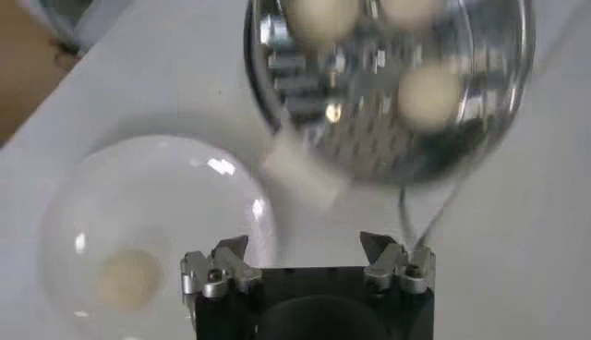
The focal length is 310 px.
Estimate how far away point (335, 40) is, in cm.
34.0
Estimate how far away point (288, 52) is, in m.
0.328
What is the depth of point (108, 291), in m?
0.429
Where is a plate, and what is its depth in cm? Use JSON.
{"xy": [161, 196], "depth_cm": 43.8}
